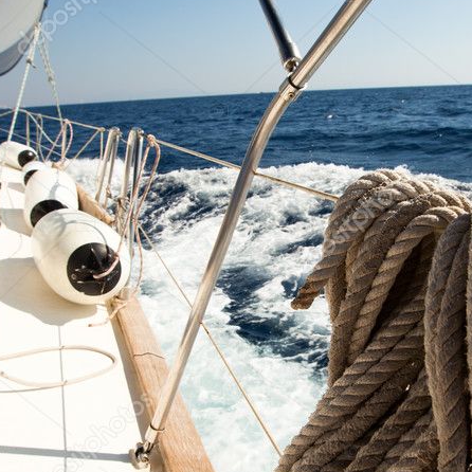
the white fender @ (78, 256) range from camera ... 145 centimetres
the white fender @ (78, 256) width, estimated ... 21 centimetres
